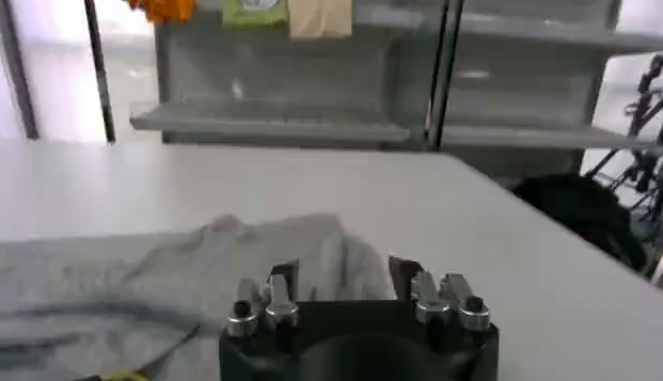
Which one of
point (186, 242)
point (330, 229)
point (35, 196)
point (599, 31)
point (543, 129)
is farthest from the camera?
point (543, 129)

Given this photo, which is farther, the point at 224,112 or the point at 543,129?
the point at 543,129

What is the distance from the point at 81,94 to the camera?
64.58 inches

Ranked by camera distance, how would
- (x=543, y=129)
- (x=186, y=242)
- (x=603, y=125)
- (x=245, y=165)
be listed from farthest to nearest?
1. (x=603, y=125)
2. (x=543, y=129)
3. (x=245, y=165)
4. (x=186, y=242)

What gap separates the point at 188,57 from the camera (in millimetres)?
1410

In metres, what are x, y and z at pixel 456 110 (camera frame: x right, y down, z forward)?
(0.553, -0.353, 1.555)

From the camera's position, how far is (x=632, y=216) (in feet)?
4.923

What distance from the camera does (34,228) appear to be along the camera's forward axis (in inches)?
12.84

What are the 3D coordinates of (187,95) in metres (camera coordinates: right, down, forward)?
(-0.592, -0.390, 1.463)

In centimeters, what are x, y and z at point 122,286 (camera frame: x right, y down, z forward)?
(-14.5, 6.6, 24.4)

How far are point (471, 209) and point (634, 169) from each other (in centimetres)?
182.5

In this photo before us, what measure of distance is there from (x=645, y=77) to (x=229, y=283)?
2109 millimetres

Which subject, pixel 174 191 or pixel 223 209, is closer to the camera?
pixel 223 209

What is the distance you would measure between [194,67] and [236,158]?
3.394ft

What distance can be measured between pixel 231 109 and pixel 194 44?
1.071 feet

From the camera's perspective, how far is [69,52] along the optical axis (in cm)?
158.1

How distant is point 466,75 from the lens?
151.8 cm

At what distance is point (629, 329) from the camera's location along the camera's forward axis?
243 mm

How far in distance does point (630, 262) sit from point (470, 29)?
949 millimetres

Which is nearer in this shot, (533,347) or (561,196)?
(533,347)

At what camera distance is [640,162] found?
1632 mm

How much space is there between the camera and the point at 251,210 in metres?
0.393

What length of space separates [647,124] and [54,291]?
214.6cm
